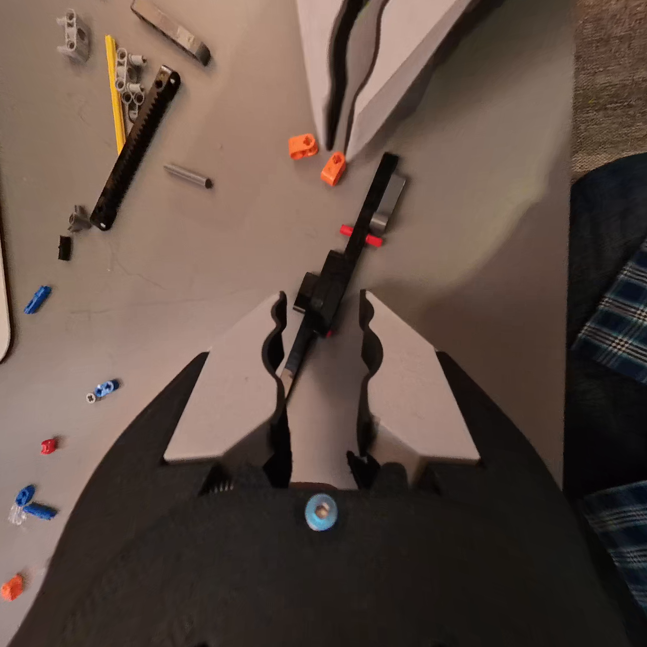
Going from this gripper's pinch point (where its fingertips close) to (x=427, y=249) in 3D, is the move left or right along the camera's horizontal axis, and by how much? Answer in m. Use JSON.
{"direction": "right", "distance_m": 0.056}

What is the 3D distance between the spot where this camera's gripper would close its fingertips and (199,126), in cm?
12.7

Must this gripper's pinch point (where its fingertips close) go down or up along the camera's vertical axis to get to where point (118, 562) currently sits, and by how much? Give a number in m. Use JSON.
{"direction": "down", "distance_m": 0.054}

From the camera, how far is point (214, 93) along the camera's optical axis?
159mm

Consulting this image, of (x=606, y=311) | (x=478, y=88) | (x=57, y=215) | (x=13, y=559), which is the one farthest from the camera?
(x=13, y=559)

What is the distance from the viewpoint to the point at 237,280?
0.165 metres

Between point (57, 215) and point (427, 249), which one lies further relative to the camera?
point (57, 215)

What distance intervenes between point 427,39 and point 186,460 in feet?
0.472

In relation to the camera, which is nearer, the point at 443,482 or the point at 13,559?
the point at 443,482

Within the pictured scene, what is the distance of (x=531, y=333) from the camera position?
14.0cm

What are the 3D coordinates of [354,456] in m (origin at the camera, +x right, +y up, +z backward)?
(0.018, -0.078, -0.161)

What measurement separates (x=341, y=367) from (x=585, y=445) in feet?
0.589

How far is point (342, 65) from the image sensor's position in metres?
0.111

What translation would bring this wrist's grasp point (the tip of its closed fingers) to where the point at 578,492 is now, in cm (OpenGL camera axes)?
(19.9, -14.7, -6.0)

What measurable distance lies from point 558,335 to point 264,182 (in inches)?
7.04

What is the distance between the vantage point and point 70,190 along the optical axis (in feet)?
0.589

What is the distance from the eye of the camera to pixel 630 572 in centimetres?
18.2

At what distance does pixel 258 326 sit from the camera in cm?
10.6

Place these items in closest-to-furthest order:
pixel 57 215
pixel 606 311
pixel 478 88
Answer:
pixel 478 88 → pixel 606 311 → pixel 57 215

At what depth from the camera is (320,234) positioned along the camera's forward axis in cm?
15.5

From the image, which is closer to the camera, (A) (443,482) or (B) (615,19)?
(A) (443,482)

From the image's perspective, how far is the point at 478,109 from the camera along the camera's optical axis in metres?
0.137

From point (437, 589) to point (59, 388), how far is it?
10.00 inches

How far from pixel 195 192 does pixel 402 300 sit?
140mm

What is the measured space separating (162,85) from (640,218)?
291 millimetres

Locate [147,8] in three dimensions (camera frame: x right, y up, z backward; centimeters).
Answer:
(-10.0, 17.9, -15.4)

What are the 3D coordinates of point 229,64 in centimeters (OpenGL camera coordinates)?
(-5.4, 14.9, -15.6)
